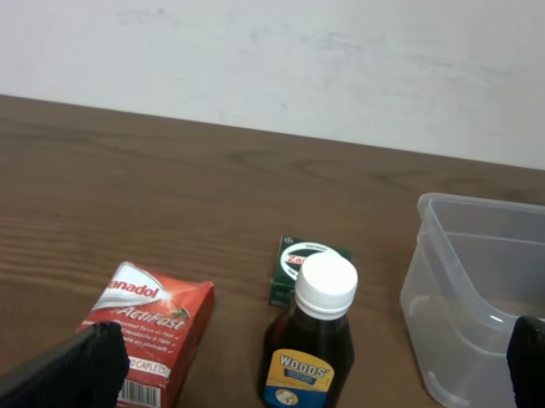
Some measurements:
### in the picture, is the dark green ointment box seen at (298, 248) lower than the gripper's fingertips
no

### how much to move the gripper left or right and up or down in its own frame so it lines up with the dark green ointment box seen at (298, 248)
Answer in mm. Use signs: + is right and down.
-9, 118

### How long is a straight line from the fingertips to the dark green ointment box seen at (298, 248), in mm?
249

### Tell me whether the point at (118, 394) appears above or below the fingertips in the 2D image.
below

